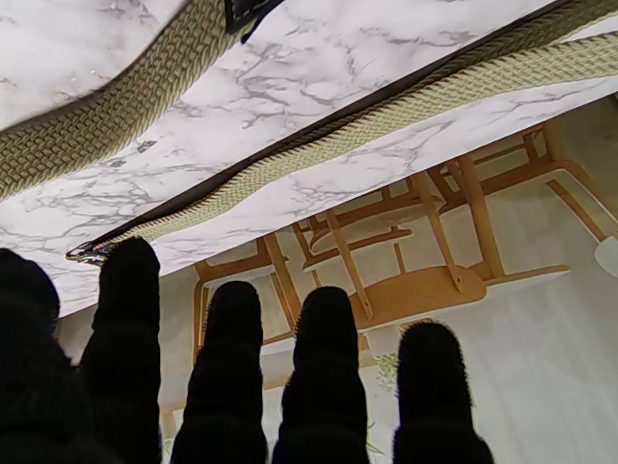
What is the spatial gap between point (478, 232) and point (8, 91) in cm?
59.3

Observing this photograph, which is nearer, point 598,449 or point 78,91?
point 78,91

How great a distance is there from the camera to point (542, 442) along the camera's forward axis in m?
0.569

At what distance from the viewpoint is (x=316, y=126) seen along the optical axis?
0.307m

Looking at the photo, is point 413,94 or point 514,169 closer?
point 413,94

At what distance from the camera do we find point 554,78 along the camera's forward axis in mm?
275

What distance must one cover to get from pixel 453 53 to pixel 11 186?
251 millimetres

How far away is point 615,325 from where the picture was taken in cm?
59.5

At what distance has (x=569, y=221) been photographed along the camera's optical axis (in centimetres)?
64.0

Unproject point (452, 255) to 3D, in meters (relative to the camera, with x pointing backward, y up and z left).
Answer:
(-0.652, -0.031, -0.181)

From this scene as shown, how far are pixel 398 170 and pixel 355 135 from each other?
0.157 meters

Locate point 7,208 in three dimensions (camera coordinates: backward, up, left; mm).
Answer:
(-273, 16, 202)

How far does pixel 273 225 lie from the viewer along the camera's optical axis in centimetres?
50.4

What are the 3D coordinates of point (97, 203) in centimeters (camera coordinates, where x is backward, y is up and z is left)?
(-30.9, 2.1, 15.4)

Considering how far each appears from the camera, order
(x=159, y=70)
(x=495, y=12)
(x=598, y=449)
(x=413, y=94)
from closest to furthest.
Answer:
(x=159, y=70)
(x=495, y=12)
(x=413, y=94)
(x=598, y=449)

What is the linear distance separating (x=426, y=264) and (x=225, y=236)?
11.63 inches

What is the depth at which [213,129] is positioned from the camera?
0.872ft

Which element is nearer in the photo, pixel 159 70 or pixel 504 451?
pixel 159 70

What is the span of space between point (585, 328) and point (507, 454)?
0.171m

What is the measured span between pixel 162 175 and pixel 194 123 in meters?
0.066

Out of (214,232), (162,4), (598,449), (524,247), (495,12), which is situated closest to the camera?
(162,4)

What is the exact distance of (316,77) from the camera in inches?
9.87

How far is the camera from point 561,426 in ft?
1.872
